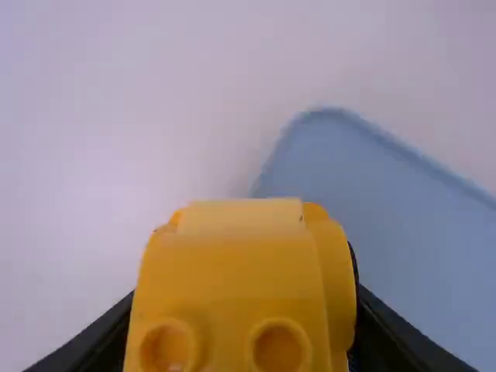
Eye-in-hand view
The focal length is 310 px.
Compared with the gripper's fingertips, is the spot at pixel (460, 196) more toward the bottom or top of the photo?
Top
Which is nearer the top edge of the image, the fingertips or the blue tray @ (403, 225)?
The blue tray @ (403, 225)
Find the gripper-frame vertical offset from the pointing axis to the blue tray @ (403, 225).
0.039 m down
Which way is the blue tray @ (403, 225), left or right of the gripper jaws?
Right
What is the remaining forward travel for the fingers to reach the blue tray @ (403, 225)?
0.104 m
